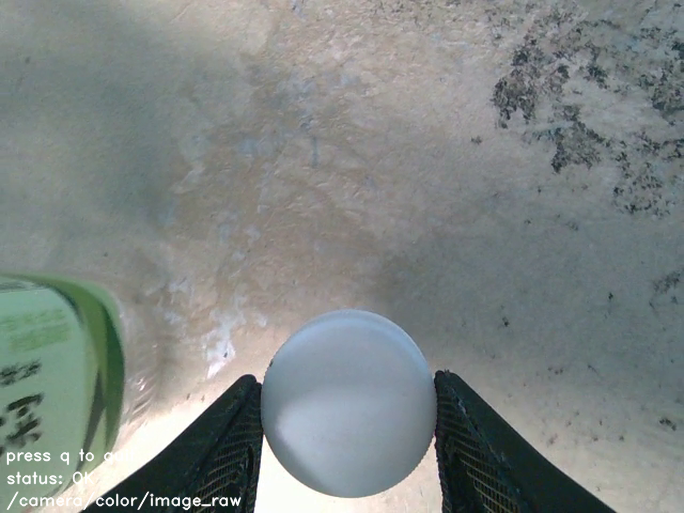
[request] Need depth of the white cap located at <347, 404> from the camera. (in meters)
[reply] 0.091 meters
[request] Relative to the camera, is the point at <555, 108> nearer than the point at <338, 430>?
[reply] no
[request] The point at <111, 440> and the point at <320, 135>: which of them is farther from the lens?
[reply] the point at <320, 135>
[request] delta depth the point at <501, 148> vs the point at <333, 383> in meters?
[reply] 0.058 meters
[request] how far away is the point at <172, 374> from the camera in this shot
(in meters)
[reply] 0.153 meters
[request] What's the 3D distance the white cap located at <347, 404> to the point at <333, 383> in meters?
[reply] 0.005 meters
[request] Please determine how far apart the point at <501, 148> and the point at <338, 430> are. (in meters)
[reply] 0.112 meters
